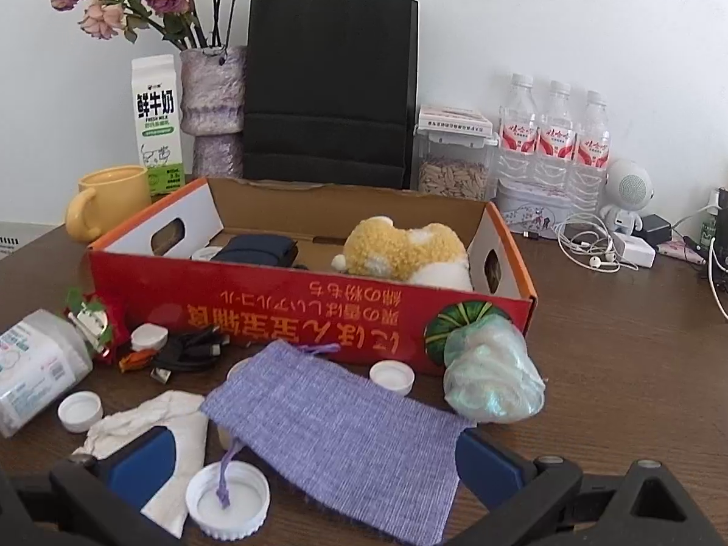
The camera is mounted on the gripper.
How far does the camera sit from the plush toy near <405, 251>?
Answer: It's 34.6 cm away.
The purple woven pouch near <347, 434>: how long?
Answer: 14.0 cm.
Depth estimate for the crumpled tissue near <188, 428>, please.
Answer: 25.0 cm or so.
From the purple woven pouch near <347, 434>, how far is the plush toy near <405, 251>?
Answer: About 16.1 cm, straight-line.
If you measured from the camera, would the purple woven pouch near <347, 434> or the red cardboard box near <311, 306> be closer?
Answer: Closer: the purple woven pouch
